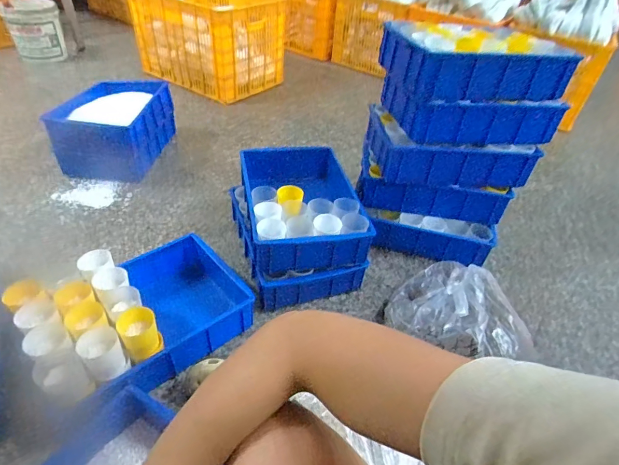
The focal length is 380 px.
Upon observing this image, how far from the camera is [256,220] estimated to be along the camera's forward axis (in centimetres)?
86.3

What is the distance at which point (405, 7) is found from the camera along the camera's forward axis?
2.29 m

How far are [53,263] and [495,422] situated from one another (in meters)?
1.03

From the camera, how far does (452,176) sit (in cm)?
98.6

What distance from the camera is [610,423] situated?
0.551 ft

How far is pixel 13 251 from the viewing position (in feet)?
3.18

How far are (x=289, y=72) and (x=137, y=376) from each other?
1.91 metres

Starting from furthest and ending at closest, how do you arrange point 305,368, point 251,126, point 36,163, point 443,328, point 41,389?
point 251,126 > point 36,163 > point 443,328 > point 41,389 > point 305,368

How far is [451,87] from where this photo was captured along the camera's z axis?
0.87 meters

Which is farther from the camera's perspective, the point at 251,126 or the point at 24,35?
the point at 24,35

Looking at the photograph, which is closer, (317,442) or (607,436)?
(607,436)

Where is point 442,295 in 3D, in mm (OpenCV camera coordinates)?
(303, 142, 860)

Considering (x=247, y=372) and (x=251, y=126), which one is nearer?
(x=247, y=372)

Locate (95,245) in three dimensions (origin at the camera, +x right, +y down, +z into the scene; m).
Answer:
(-0.571, 0.034, 1.006)

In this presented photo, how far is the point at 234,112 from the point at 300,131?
1.178 ft

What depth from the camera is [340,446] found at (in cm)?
30.8

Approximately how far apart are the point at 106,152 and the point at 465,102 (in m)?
1.09

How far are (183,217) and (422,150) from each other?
714 mm

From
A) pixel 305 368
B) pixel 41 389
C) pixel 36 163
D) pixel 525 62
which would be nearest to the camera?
pixel 305 368

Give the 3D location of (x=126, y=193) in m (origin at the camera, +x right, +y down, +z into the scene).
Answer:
(-0.593, -0.127, 1.226)

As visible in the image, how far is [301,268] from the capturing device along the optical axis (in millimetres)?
860

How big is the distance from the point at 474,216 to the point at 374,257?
295 millimetres

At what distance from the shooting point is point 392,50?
3.275 ft
